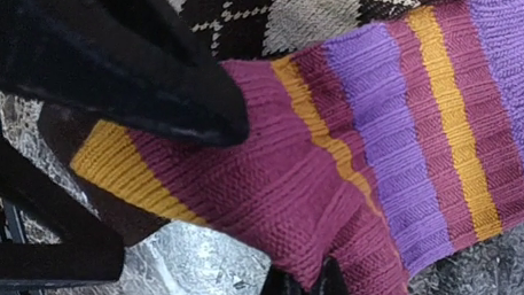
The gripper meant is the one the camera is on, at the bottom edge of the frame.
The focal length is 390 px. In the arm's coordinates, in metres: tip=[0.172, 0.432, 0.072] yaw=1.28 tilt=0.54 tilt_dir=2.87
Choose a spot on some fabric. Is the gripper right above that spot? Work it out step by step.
Fabric: pixel (411, 137)
Spot straight below the gripper: (303, 213)
Offset right in the picture ≈ 0.034 m
Offset up in the picture ≈ 0.028 m
Picture right, in the arm's axes = (cos(yaw), sin(yaw)) = (cos(1.28), sin(1.28)) = (0.287, 0.958)
Picture up, in the arm's axes = (-sin(yaw), cos(yaw)) = (-0.958, 0.287)
Move = offset right × picture right + offset up × picture up = 0.034 × (0.287, 0.958) + 0.028 × (-0.958, 0.287) = (-0.017, 0.041) m
Goal = tip + move = (0.172, 0.432) + (-0.017, 0.041) = (0.155, 0.473) m
Length of the move = √((-0.017)² + 0.041²) = 0.044 m
Lined up (within 0.02 m)? 0.044 ≥ 0.02, so no
